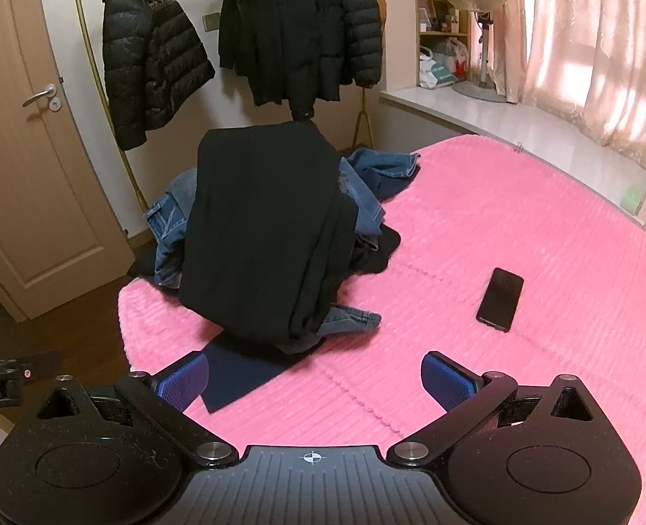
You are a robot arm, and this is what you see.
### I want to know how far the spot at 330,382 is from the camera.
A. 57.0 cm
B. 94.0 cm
A

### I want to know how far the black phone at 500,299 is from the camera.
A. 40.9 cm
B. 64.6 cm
B

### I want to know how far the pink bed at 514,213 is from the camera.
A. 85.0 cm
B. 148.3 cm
A

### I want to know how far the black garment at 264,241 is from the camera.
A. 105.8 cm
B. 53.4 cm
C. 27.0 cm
B

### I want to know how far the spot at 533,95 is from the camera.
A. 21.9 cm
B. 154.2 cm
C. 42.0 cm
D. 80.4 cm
B

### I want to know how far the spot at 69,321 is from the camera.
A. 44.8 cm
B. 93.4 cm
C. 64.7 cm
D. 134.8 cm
D

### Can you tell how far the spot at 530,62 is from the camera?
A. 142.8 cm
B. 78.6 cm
A

